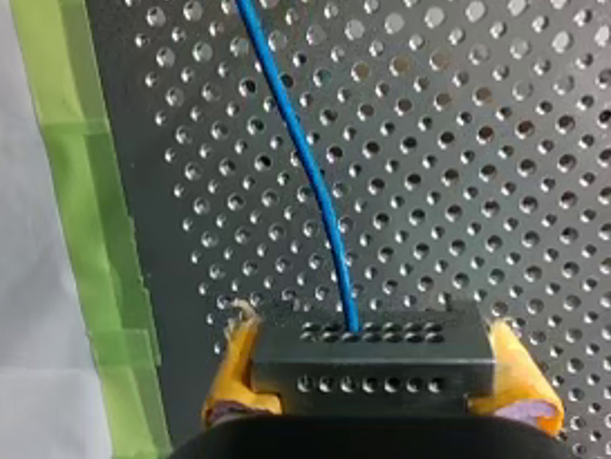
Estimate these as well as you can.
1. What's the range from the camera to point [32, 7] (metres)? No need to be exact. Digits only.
0.36
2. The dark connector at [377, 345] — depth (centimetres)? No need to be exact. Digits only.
12
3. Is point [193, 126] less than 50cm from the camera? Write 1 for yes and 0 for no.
1
